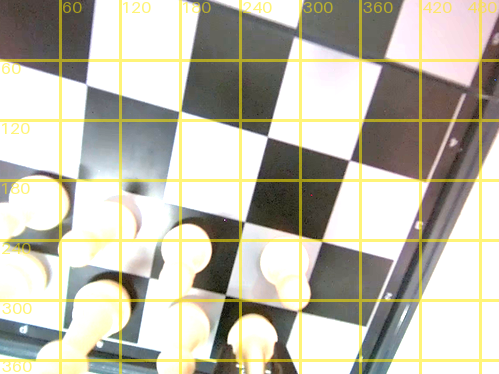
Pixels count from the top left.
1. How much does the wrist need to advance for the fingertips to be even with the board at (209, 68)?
1.2 inches
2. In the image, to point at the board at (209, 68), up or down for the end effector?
Up
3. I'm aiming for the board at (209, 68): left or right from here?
Left
